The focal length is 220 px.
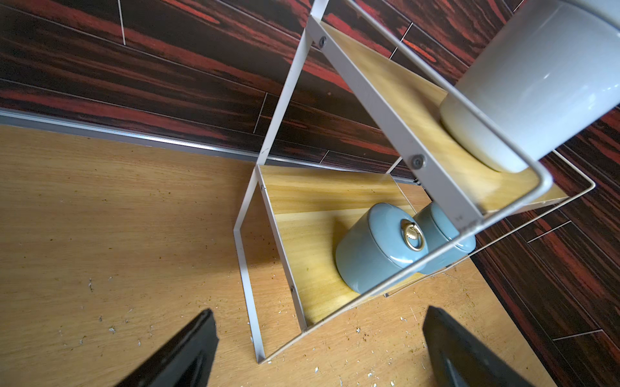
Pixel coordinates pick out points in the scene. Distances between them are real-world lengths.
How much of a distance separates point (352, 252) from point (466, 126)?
5.67 inches

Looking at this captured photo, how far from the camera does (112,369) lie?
0.783 feet

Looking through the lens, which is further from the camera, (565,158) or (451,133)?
(565,158)

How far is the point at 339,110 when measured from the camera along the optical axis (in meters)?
0.528

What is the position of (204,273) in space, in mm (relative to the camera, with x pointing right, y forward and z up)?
(-177, 338, -113)

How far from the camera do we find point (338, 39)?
0.180 metres

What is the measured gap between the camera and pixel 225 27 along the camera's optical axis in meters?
0.342

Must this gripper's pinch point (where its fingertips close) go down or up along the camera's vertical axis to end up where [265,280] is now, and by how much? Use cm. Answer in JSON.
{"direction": "down", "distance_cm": 8.7}

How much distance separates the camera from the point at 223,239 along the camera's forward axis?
0.384m

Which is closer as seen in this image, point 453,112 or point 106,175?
point 453,112

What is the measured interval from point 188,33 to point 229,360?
45.0cm

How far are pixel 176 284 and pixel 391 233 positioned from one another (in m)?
0.306

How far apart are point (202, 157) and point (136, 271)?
0.807 feet

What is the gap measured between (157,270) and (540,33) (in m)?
0.439

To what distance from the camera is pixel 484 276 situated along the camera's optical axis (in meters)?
0.739

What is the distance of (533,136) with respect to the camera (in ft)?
0.424

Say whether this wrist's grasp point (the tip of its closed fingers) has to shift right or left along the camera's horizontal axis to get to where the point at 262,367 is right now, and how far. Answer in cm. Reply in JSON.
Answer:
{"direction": "left", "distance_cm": 7.8}

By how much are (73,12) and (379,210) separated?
46.4cm

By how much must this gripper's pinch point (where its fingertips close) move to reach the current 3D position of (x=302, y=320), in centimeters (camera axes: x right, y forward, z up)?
(-1.5, 11.0, -6.0)

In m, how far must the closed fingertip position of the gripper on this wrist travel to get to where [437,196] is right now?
0.079

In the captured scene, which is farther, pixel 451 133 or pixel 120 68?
pixel 120 68

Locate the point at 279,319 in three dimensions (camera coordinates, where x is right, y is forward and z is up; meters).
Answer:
(-0.061, 0.347, -0.185)

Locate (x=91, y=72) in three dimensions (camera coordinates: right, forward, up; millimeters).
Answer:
(-358, 344, 183)

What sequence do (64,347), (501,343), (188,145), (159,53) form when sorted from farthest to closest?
(501,343), (188,145), (159,53), (64,347)

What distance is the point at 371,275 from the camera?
0.719 ft

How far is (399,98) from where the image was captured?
0.501ft

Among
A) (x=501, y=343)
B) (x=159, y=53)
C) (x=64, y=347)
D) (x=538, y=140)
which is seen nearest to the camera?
(x=538, y=140)
